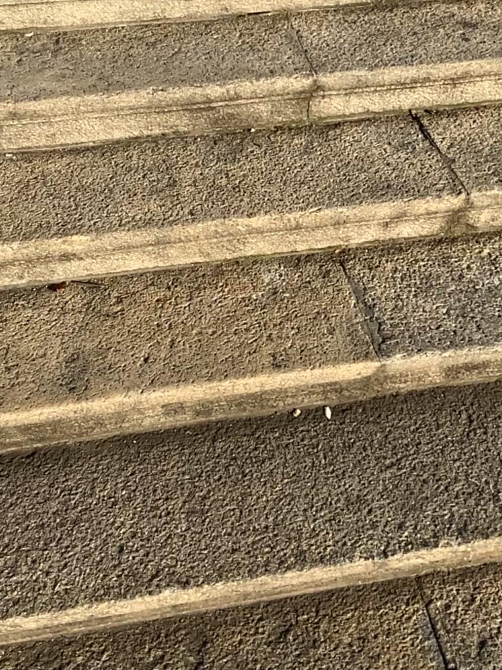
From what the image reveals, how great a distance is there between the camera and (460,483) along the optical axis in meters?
1.54

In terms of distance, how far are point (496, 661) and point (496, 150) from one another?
1.03 meters

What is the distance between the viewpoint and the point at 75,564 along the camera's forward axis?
1.43 m

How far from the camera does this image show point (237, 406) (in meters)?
1.61

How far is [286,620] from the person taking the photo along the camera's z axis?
151cm

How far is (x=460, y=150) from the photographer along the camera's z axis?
185cm

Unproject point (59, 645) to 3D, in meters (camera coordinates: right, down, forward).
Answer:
(-0.32, 0.51, 1.48)

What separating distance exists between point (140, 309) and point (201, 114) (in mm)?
472

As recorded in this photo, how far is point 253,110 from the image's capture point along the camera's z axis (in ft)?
6.08

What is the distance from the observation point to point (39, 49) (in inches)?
75.1

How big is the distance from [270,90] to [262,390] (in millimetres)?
686

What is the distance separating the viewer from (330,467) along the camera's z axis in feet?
5.18

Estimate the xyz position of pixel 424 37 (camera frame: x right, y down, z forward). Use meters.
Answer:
(0.41, -0.69, 1.95)

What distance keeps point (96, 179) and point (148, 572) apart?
0.81 m

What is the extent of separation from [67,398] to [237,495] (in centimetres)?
34

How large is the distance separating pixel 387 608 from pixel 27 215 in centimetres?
99

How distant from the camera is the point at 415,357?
1.60 metres

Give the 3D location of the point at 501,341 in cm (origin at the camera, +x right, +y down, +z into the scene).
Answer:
(47, 1, 163)
